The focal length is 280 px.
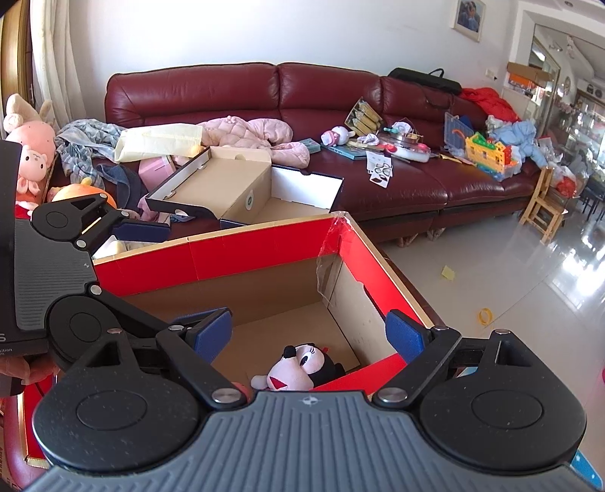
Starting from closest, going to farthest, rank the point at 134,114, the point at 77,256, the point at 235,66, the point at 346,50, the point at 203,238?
the point at 77,256, the point at 203,238, the point at 134,114, the point at 235,66, the point at 346,50

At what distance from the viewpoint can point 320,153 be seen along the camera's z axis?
54.40 inches

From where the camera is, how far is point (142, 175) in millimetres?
848

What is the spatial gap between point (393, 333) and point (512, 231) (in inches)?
96.44

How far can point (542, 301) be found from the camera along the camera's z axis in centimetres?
131.8

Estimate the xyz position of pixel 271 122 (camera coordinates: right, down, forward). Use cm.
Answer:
(-19.4, -62.0, 131.6)

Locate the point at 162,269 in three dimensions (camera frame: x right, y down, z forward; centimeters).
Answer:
(-20.5, 3.1, 35.4)

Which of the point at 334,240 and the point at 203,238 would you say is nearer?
the point at 203,238

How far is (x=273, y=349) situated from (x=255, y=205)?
0.42 meters

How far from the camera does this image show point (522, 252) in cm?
170.5

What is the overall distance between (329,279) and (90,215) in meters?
0.42

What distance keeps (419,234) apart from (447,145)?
849mm

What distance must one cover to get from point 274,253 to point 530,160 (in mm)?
2635

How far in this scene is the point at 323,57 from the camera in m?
1.51

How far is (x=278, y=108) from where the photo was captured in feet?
4.67

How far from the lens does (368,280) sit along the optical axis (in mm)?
398

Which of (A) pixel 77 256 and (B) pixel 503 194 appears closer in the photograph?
(A) pixel 77 256

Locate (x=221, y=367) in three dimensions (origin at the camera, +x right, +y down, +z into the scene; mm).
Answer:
(-160, 218, 464)

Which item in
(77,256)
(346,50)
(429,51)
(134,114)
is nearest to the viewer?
(77,256)

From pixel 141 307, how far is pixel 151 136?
2.171 feet

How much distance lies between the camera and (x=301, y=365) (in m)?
0.41

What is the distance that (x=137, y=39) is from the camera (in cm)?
100.1

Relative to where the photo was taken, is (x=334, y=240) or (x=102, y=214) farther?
(x=334, y=240)
